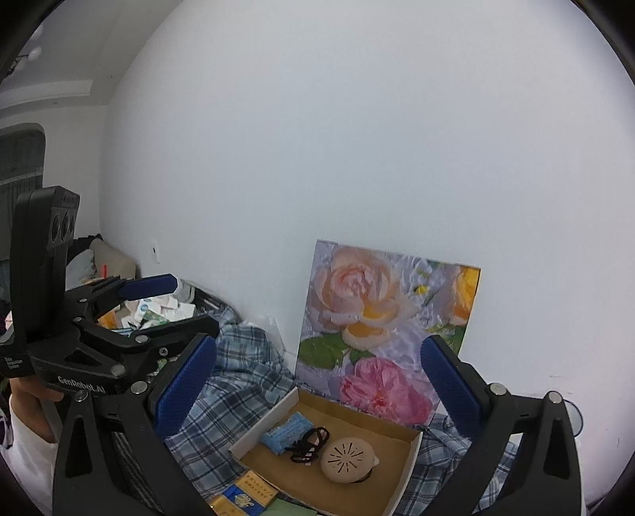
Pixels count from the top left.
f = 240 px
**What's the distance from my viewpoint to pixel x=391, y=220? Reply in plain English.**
Roughly 0.390 m.

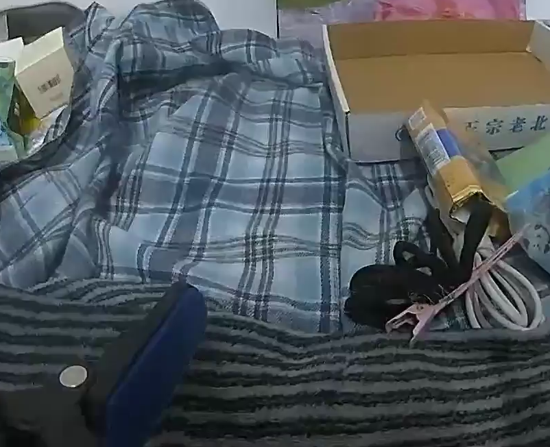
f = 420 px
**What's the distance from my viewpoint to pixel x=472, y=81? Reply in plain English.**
Roughly 0.340 m.

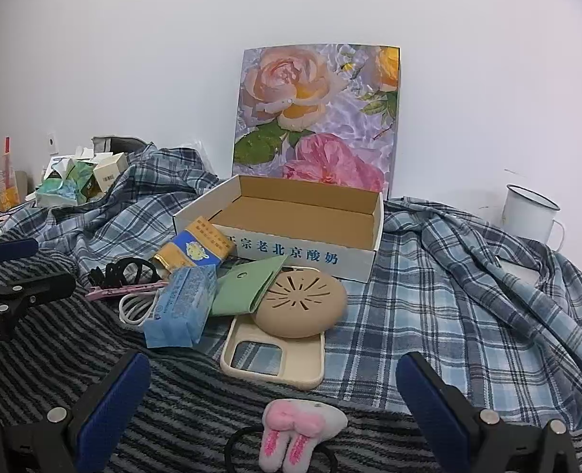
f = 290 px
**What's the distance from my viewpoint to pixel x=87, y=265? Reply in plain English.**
Roughly 0.295 m.

